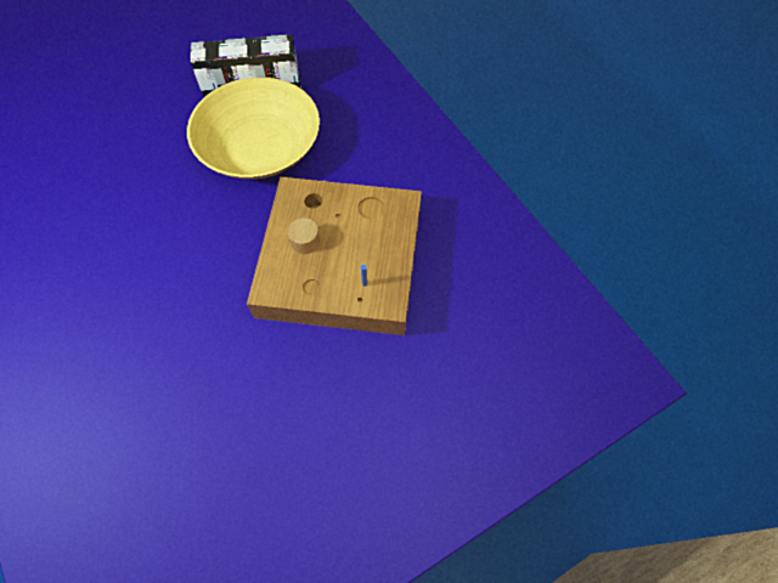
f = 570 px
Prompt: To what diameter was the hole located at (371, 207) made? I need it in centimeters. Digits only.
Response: 3.3

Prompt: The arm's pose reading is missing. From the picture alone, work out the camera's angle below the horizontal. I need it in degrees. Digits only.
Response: 63

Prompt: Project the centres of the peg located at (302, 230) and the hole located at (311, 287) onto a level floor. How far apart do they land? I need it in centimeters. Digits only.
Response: 6.2

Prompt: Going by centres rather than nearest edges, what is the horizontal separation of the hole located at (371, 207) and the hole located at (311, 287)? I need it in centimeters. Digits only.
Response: 12.8

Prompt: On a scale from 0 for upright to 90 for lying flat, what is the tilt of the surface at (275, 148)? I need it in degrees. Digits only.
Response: 90

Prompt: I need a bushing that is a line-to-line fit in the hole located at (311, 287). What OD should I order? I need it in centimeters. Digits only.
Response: 2.1

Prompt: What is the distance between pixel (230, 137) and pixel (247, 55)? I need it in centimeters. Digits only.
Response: 11.2

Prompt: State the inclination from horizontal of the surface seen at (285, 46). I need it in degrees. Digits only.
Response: 0

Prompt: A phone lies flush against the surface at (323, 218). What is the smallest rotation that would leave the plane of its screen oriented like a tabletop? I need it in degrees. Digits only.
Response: 0

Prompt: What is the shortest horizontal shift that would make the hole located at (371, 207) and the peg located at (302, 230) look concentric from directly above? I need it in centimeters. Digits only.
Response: 9.2

